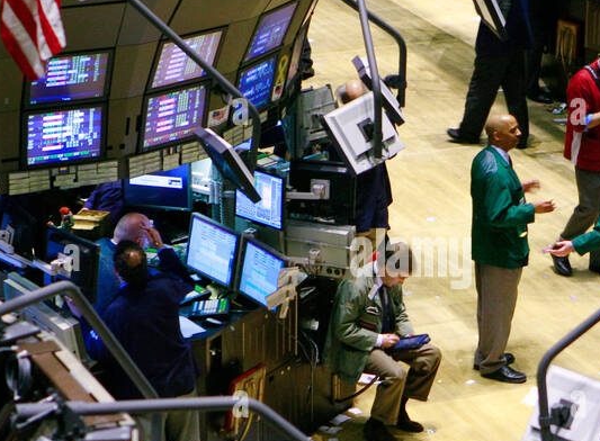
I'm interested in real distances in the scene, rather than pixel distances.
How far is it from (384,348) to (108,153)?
235 cm

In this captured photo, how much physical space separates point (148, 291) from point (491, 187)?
3051 mm

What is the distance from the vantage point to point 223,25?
12105mm

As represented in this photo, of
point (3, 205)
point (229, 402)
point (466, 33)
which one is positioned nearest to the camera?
point (229, 402)

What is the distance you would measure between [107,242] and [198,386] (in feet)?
3.74

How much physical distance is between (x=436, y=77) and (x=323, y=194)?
24.8 feet

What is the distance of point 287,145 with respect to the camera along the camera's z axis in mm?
13181

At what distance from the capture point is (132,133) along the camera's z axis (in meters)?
12.0

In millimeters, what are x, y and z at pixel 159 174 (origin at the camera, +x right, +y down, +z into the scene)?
(-1065, -343, 13350)

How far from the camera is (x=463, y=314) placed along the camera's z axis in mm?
14235

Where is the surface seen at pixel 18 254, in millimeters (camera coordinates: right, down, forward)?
(-1930, 240, 12112)

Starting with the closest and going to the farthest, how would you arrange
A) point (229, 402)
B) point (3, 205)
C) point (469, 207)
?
point (229, 402), point (3, 205), point (469, 207)

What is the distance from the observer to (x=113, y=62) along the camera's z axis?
1158 cm

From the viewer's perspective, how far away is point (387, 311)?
1276 cm

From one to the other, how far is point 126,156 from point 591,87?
14.7ft

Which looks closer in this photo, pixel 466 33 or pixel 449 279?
pixel 449 279

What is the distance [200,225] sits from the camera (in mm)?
11894

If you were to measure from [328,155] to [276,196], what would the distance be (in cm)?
58

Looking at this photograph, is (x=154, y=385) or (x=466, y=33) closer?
(x=154, y=385)

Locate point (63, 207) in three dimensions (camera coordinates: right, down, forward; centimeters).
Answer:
(-178, -9, 1334)

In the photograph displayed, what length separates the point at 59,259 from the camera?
11.8 meters

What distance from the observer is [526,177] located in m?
16.8

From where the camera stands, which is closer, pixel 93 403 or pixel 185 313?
pixel 93 403
